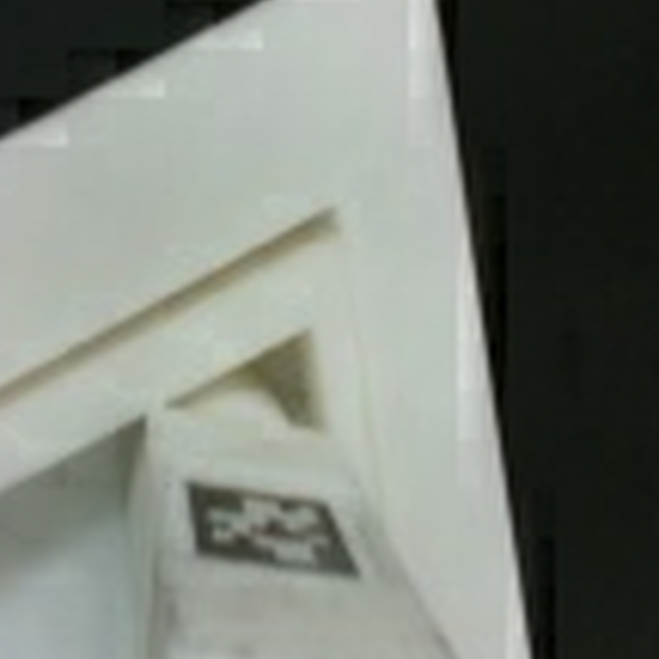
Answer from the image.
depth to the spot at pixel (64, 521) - 6.9 inches
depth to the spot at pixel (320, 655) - 3.8 inches
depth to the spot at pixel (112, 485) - 7.0 inches
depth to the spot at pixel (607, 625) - 8.0 inches
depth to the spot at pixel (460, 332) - 6.3 inches
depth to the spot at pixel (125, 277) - 5.9 inches
